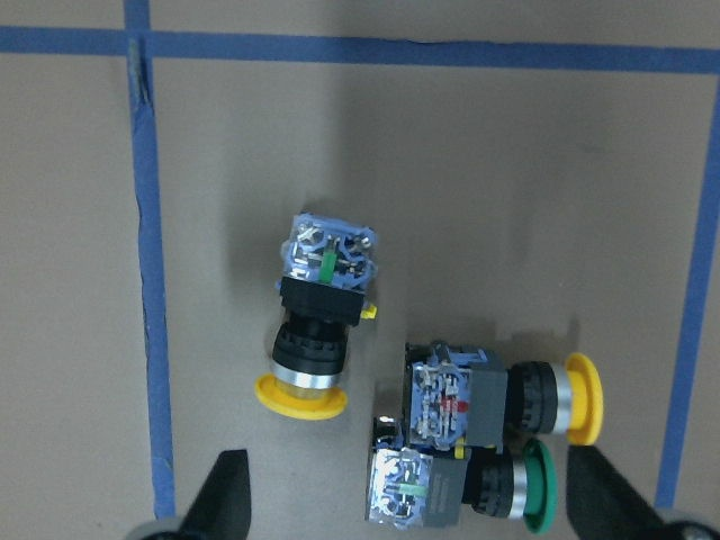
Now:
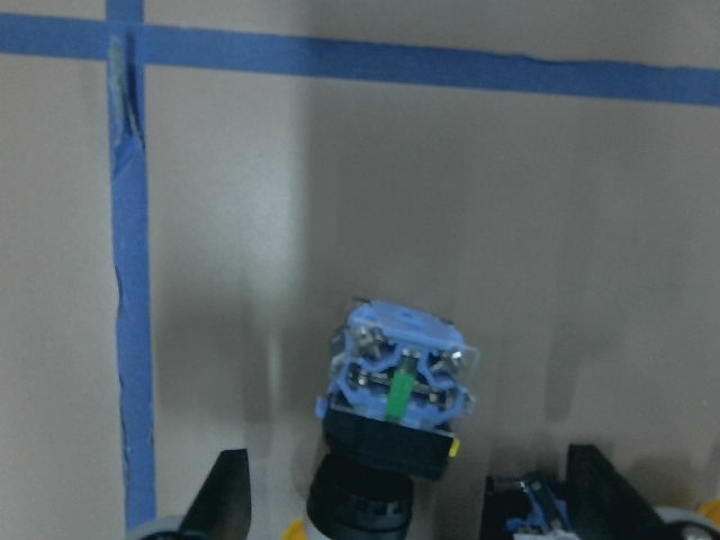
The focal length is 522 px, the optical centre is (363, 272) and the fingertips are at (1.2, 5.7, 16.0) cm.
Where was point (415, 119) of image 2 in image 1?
[337, 87]
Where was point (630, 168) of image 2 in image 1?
[488, 114]
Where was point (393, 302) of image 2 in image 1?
[329, 216]
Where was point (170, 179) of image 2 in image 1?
[172, 134]
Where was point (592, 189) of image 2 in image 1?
[463, 130]
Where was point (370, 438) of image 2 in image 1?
[309, 295]
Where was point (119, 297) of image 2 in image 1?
[140, 217]
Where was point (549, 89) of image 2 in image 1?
[425, 62]
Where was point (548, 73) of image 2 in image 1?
[424, 51]
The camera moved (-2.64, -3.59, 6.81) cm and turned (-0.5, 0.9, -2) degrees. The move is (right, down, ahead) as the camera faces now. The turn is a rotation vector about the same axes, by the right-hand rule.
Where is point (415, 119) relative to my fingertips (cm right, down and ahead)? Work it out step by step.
In image 1: (337, 87)
Lens distortion: small
Corrected for the turn = (337, 87) rotated by (0.5, -0.9, 2) degrees = (335, 81)
Shift in x = 335 - 415 = -80 px
Pixels from centre = 335 - 363 = -28 px
Depth = (focal length · move right - pixels from centre · move ahead) / shift = (522 · (-2.64) - (-28) · 6.81) / (-80) = (-1378.08 - (-190.68)) / (-80) = -1187.4 / (-80) = 14.8 cm
Right of the camera = (x - centre x) · depth / focal length = (415 - 363) · 14.8 / 522 = 1.5 cm
Down from the camera = (y - centre y) · depth / focal length = (119 - 272) · 14.8 / 522 = -4.3 cm
Offset = (right, down, depth) - fingertips = (1.5, -4.3, 14.8) - (1.2, 5.7, 16.0) = (0.3, -10.0, -1.2) cm
Is that point where the fingertips would close? no
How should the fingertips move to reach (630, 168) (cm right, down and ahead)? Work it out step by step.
In image 1: (488, 114)
Lens distortion: small
Corrected for the turn = (488, 114) rotated by (0.5, -0.9, 2) degrees = (485, 114)
Shift in x = 485 - 630 = -145 px
Pixels from centre = 485 - 363 = 122 px
Depth = (focal length · move right - pixels from centre · move ahead) / shift = (522 · (-2.64) - 122 · 6.81) / (-145) = (-1378.08 - 830.82) / (-145) = -2208.9 / (-145) = 15.2 cm
Right of the camera = (x - centre x) · depth / focal length = (630 - 363) · 15.2 / 522 = 7.8 cm
Down from the camera = (y - centre y) · depth / focal length = (168 - 272) · 15.2 / 522 = -3.0 cm
Offset = (right, down, depth) - fingertips = (7.8, -3.0, 15.2) - (1.2, 5.7, 16.0) = (6.6, -8.7, -0.8) cm
Is that point where the fingertips would close? no
